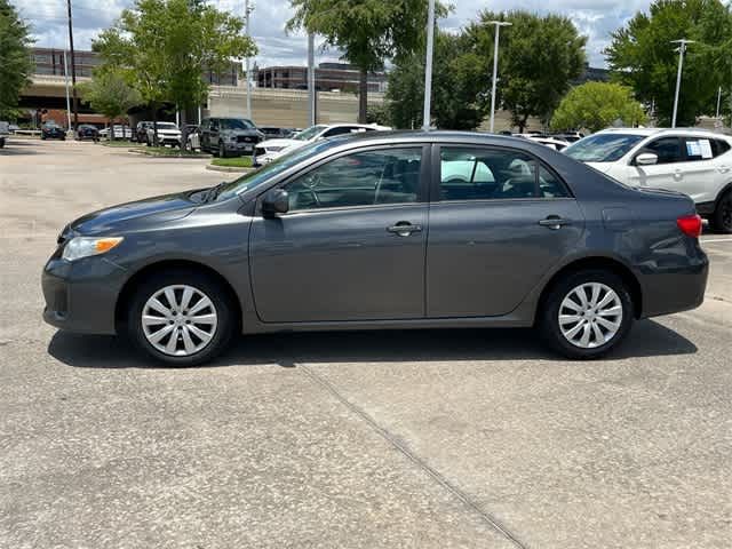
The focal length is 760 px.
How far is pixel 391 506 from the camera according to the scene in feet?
11.4

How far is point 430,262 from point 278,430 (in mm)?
1713

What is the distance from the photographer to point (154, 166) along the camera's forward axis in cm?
2795

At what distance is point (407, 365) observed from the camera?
551cm

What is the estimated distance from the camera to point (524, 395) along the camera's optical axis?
16.2ft

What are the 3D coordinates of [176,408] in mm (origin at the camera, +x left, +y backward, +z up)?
(1137, -4562, -807)

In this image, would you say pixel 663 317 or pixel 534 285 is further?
pixel 663 317

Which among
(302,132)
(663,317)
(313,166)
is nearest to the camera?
(313,166)

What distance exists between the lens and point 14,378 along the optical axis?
16.5 feet

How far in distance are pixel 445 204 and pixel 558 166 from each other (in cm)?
92

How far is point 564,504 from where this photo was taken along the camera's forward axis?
3.53 meters

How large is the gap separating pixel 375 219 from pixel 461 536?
258 cm

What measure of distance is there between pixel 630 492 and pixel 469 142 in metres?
2.81

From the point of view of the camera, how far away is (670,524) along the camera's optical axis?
337 centimetres

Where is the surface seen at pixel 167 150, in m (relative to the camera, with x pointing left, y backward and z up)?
(10.68, -40.88, 6.68)

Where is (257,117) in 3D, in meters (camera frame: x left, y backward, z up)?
(10.53, -74.00, 15.32)

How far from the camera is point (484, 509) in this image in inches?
136

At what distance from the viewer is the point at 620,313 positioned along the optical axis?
18.5 ft

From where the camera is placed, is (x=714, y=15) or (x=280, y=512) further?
(x=714, y=15)

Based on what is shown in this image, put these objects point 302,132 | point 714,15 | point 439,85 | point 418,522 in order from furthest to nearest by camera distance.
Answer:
point 439,85
point 714,15
point 302,132
point 418,522

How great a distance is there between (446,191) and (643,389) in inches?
75.1

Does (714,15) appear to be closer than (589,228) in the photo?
No

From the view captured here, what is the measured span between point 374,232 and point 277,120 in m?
72.0
